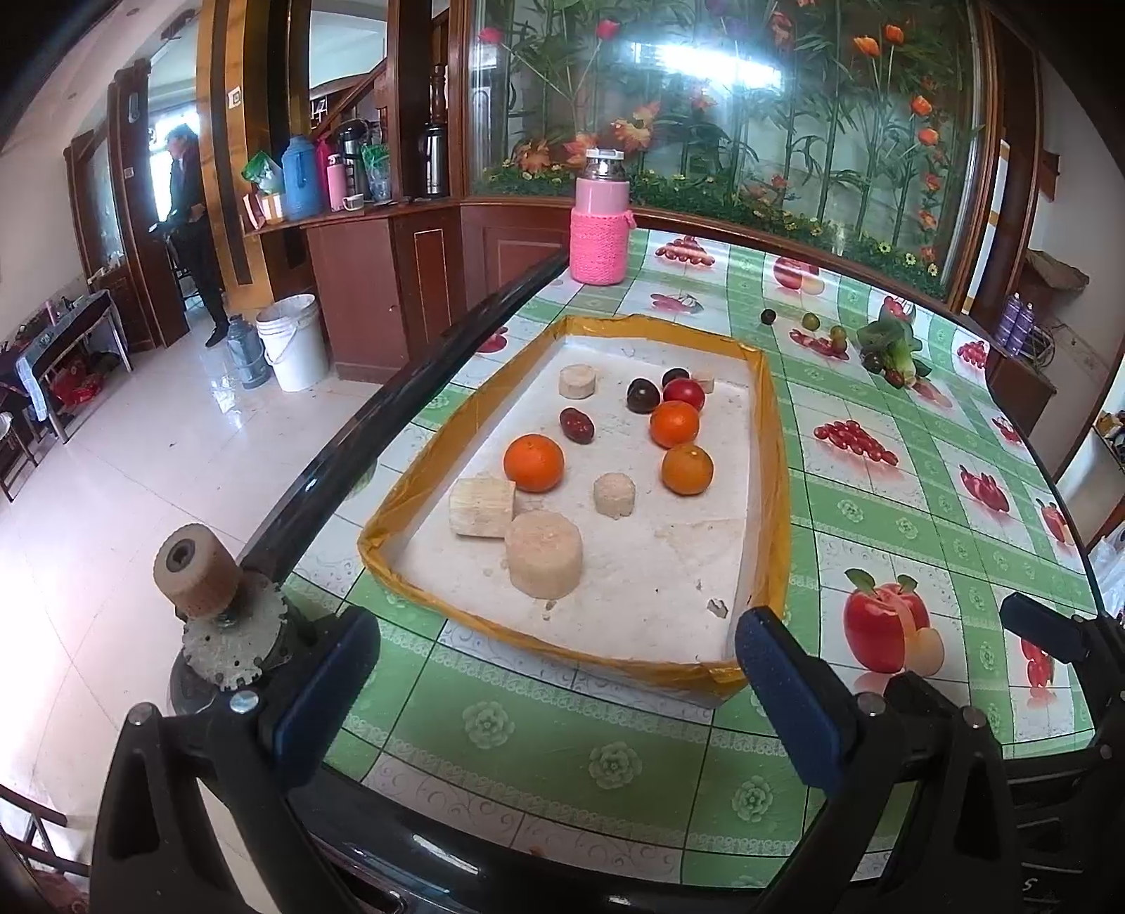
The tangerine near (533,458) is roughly 1.4 inches across.
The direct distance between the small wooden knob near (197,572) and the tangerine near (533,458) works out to 7.2 inches.
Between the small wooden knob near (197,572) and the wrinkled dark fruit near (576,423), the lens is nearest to the small wooden knob.
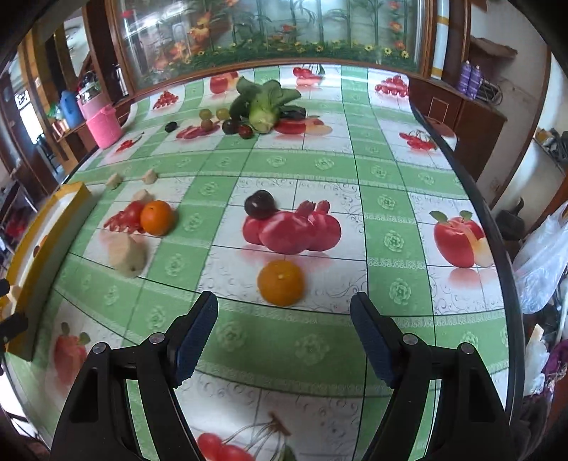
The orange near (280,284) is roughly 1.3 inches across.
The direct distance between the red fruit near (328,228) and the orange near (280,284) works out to 3.0 inches.
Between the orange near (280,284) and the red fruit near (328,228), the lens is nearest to the orange.
